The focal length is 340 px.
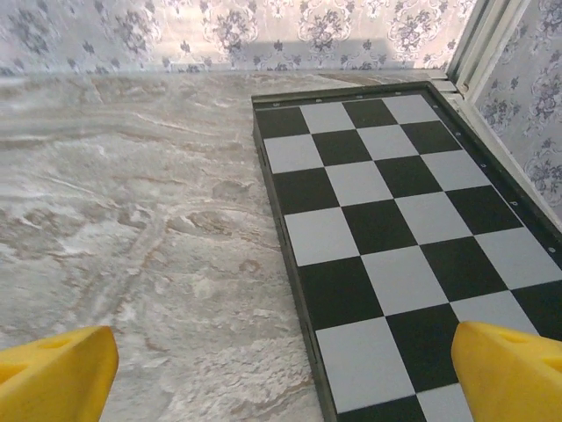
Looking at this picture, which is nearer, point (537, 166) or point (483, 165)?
point (483, 165)

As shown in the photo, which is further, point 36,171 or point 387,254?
point 36,171

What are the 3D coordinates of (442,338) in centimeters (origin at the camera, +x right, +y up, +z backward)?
(8.5, -6.8, -18.2)

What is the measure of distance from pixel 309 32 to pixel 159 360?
396mm

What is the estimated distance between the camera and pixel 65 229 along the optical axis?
266mm

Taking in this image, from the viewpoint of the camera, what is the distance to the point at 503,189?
252 mm

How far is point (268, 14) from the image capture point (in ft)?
1.324

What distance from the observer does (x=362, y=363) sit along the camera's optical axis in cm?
17.3

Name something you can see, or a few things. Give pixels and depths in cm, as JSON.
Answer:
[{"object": "black-and-white chequered board", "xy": [395, 221], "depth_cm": 23.1}]

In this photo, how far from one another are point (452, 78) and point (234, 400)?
18.78 inches

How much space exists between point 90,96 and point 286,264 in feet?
0.993

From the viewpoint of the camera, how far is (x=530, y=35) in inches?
14.89

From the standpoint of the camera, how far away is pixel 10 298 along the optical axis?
23.0 centimetres

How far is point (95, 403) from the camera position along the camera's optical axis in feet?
0.279

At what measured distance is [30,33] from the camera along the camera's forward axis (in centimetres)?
39.2

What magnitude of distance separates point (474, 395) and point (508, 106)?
1.433 feet

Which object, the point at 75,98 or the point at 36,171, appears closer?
the point at 36,171

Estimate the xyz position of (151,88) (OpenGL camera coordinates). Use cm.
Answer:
(-14.9, 14.1, -39.0)
